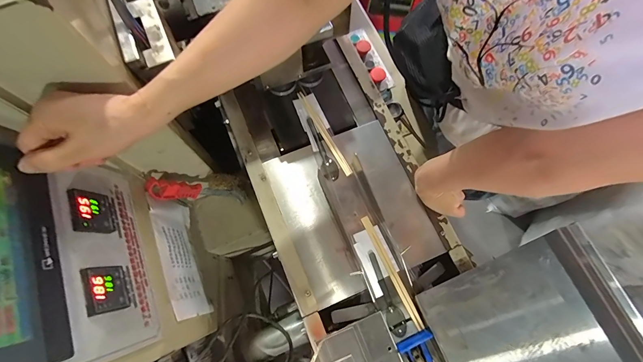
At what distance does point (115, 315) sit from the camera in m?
0.330

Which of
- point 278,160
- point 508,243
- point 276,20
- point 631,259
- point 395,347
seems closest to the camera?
point 276,20

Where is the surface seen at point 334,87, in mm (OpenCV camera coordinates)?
(25, -181, 600)

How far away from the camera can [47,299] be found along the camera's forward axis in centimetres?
26.6

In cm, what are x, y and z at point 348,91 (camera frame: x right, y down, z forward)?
(5.4, -17.9, 62.3)

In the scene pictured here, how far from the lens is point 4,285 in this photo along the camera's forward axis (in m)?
0.242

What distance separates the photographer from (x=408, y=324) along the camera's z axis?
0.484 m

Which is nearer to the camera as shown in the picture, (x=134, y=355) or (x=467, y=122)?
(x=134, y=355)

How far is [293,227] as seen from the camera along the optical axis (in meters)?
0.531

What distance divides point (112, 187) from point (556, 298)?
26.72 inches

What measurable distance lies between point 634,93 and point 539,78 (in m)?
0.056

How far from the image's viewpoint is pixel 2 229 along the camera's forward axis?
0.256m

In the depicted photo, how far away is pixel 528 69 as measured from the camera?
0.235 metres

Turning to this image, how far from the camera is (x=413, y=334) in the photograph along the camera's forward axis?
1.559 feet

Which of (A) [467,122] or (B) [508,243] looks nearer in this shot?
(A) [467,122]

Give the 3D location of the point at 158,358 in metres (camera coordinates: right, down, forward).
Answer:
(-0.192, 0.210, 0.366)

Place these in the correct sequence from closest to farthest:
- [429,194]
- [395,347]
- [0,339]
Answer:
1. [0,339]
2. [395,347]
3. [429,194]

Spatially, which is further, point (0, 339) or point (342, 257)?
point (342, 257)

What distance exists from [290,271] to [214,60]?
0.335 m

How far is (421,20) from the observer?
0.528 m

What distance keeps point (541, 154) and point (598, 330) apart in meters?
0.389

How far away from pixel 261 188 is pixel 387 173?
0.756ft

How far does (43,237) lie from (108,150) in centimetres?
9.8
